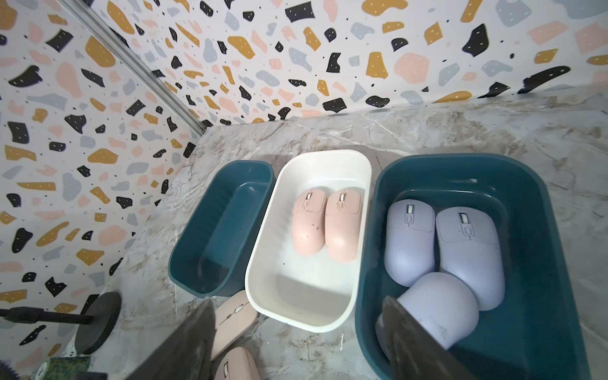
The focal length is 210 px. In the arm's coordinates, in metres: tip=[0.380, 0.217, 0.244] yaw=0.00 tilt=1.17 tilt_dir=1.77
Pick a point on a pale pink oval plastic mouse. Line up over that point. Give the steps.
Pale pink oval plastic mouse: pixel (307, 219)
Spot straight below the gripper: (370, 343)
Error right in the picture ~ -0.072 m
Error up in the picture ~ 0.158 m
Picture right, in the arm's axes = (cos(yaw), sin(yaw)) = (cos(0.00), sin(0.00)) = (1.000, 0.000)
Picture up, in the arm's axes = (-sin(yaw), cos(yaw)) = (0.000, 1.000)
Move = error right * picture right + error up * picture up = -0.072 * (1.000, 0.000) + 0.158 * (0.000, 1.000) = (-0.072, 0.158) m
Goal = tip + move = (0.380, 0.217) + (-0.072, 0.158) = (0.308, 0.375) m
Distance to move = sqrt((-0.072)**2 + 0.158**2) = 0.174 m
Lined up before the move (within 0.02 m)? 0.174 >= 0.02, so no
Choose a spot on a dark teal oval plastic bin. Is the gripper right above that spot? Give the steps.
Dark teal oval plastic bin: pixel (524, 342)
Spot straight below the gripper: (370, 343)
Error right in the picture ~ 0.137 m
Error up in the picture ~ 0.001 m
Picture right, in the arm's axes = (cos(yaw), sin(yaw)) = (cos(0.00), sin(0.00)) = (1.000, 0.000)
Picture up, in the arm's axes = (-sin(yaw), cos(yaw)) = (0.000, 1.000)
Move = error right * picture right + error up * picture up = 0.137 * (1.000, 0.000) + 0.001 * (0.000, 1.000) = (0.137, 0.001) m
Goal = tip + move = (0.380, 0.217) + (0.137, 0.001) = (0.517, 0.218) m
Distance to move = sqrt(0.137**2 + 0.001**2) = 0.137 m
Lined up (within 0.02 m)? 0.137 >= 0.02, so no
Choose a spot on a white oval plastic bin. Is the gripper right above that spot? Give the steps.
White oval plastic bin: pixel (300, 289)
Spot straight below the gripper: (370, 343)
Error right in the picture ~ -0.102 m
Error up in the picture ~ 0.071 m
Picture right, in the arm's axes = (cos(yaw), sin(yaw)) = (cos(0.00), sin(0.00)) = (1.000, 0.000)
Picture up, in the arm's axes = (-sin(yaw), cos(yaw)) = (0.000, 1.000)
Move = error right * picture right + error up * picture up = -0.102 * (1.000, 0.000) + 0.071 * (0.000, 1.000) = (-0.102, 0.071) m
Goal = tip + move = (0.380, 0.217) + (-0.102, 0.071) = (0.278, 0.288) m
Distance to move = sqrt((-0.102)**2 + 0.071**2) = 0.124 m
Lined up (within 0.02 m)? 0.124 >= 0.02, so no
